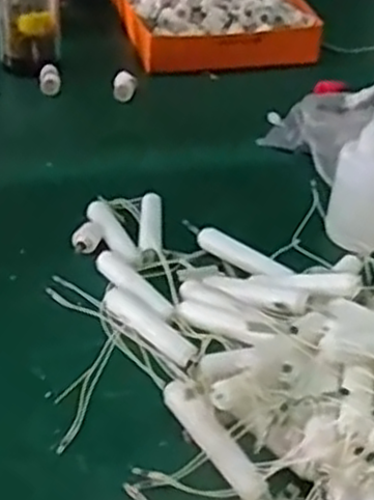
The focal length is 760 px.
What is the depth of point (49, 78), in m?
0.923
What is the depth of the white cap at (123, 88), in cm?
91.0
